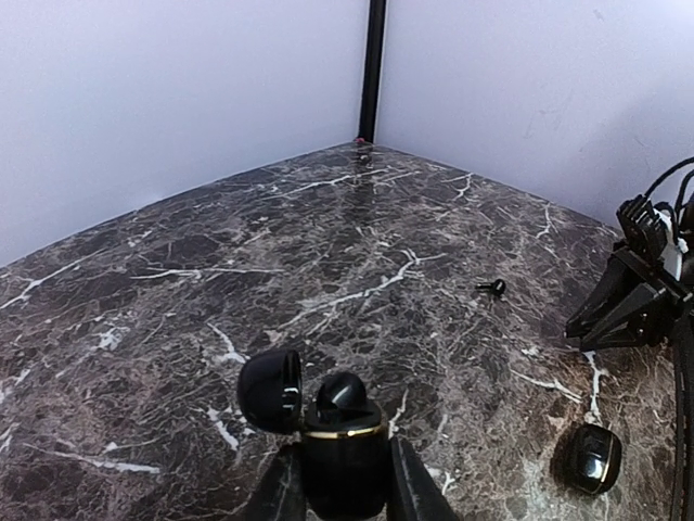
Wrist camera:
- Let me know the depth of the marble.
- Approximately 42.4 centimetres.
